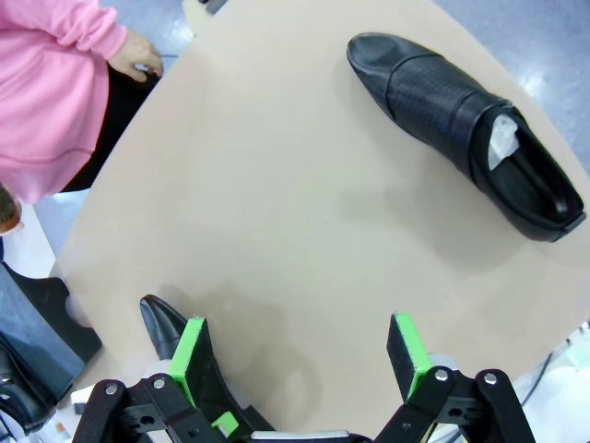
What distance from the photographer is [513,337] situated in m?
0.310

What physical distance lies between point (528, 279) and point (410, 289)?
0.137 metres

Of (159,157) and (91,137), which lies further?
(91,137)

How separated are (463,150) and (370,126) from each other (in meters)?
0.122

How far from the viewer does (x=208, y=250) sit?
416 millimetres

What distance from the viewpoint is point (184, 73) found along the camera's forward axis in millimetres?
397

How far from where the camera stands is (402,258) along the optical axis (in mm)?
343

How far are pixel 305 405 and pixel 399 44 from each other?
441 mm

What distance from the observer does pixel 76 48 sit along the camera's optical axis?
0.480 m

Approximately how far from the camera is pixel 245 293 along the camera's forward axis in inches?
16.04

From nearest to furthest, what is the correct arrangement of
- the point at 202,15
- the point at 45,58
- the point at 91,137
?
1. the point at 45,58
2. the point at 91,137
3. the point at 202,15

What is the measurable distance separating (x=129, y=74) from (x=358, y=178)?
516mm

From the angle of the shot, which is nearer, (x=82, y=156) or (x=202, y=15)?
(x=82, y=156)

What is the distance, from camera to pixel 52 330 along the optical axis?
455 millimetres

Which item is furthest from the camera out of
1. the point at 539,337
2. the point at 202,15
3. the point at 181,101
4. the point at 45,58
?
the point at 202,15

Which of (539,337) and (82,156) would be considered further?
(82,156)

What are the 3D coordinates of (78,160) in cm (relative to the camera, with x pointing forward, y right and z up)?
(60.1, -46.1, 14.6)

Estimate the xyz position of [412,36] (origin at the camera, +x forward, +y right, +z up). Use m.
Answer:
(0.306, 0.128, 0.208)

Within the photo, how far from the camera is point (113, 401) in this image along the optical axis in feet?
0.252

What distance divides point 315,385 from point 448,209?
266 mm

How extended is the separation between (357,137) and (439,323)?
22.2cm

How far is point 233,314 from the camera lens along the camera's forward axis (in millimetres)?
417

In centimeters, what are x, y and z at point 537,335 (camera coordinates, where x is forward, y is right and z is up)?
(29.9, 28.0, -12.3)
